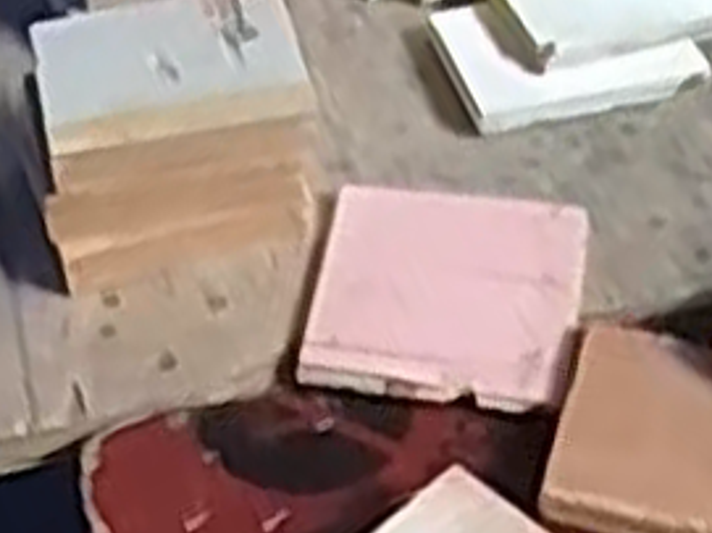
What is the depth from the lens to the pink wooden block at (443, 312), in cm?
61.7
